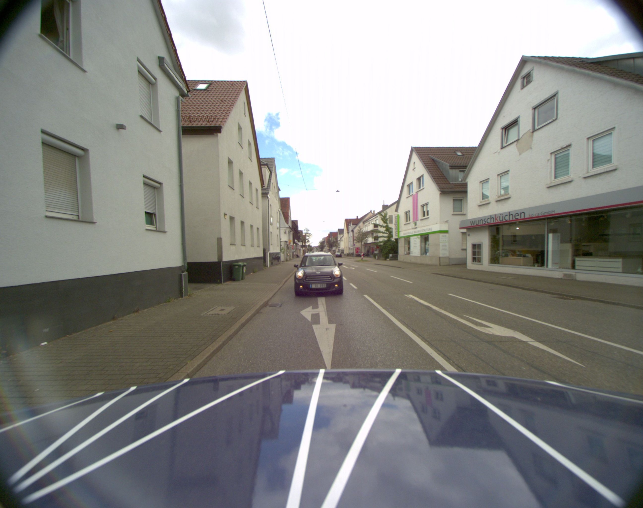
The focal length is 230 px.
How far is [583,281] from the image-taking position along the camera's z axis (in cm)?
934

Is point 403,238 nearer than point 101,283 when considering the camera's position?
No

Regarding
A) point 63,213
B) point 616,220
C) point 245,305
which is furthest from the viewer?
point 616,220

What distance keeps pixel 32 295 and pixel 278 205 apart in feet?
87.6

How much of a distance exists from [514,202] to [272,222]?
793 inches

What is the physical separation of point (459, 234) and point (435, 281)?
435 inches

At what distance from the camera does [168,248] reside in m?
6.86

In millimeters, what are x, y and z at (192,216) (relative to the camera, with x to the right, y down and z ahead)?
(-6035, -1849, 10455)

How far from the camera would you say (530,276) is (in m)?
11.4

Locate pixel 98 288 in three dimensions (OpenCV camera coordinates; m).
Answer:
(-4.57, 0.64, 4.61)

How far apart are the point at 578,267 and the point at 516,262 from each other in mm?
2479

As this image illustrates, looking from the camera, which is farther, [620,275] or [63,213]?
[620,275]

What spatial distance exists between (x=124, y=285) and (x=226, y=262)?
19.7 ft

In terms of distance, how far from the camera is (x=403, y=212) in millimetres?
27967

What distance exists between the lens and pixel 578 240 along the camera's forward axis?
12.8 metres

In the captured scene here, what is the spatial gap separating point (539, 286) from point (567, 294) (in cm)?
154

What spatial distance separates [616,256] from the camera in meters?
9.97

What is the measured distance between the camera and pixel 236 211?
12886 mm

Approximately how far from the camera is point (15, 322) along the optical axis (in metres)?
3.32

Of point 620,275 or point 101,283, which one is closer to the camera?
point 101,283

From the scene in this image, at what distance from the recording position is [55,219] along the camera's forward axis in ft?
13.3

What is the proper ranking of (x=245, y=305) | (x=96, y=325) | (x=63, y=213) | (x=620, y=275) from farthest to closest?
(x=620, y=275) → (x=245, y=305) → (x=96, y=325) → (x=63, y=213)

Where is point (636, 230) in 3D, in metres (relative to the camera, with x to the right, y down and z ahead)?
(15.92, -1.34, 11.47)
